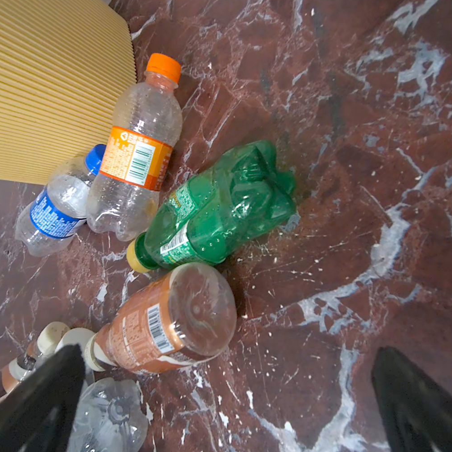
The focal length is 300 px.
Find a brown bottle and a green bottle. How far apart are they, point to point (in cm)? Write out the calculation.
Brown bottle: at (17, 369), depth ≈ 33.3 cm
Green bottle: at (233, 202), depth ≈ 18.3 cm
Offset across the image ≈ 29.2 cm
Depth offset = 33.3 - 18.3 = 15.0 cm
Straight-line distance = √(offset across the image² + depth offset²) = √(29.2² + 15.0²) = 32.8 cm
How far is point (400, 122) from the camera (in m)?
0.18
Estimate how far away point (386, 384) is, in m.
0.09
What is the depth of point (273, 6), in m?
0.26
